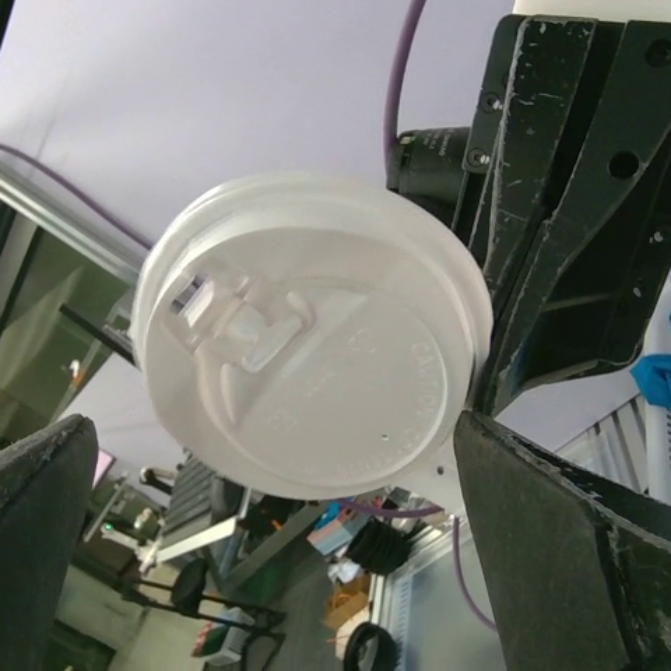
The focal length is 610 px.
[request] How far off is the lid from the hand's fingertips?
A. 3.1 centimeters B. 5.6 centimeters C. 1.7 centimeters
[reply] A.
